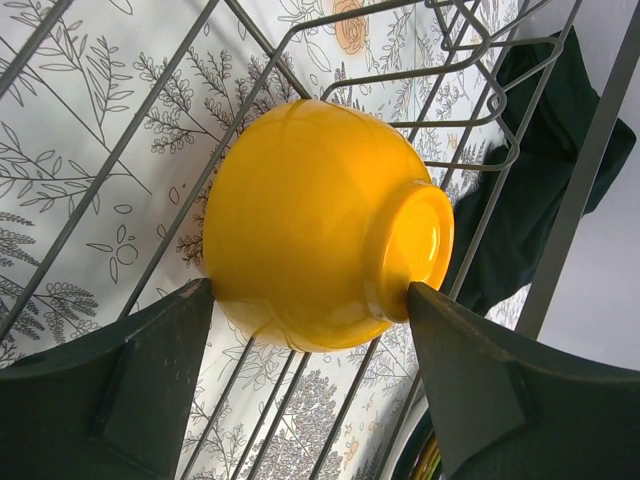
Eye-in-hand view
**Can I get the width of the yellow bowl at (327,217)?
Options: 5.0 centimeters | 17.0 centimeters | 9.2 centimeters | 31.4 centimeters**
9.2 centimeters

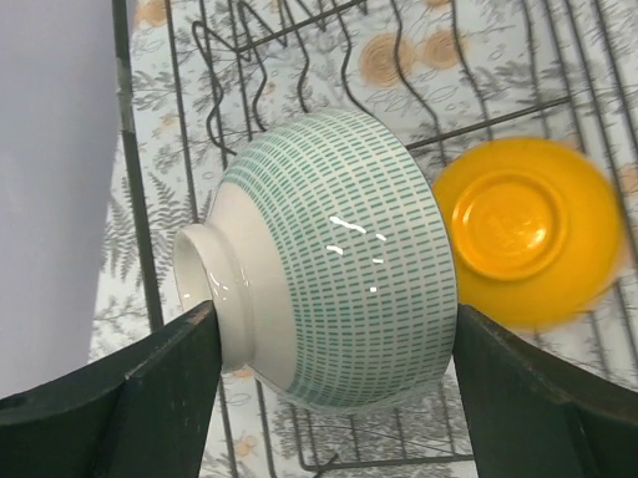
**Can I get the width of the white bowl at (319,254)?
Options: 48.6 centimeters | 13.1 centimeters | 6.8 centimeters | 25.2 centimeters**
6.8 centimeters

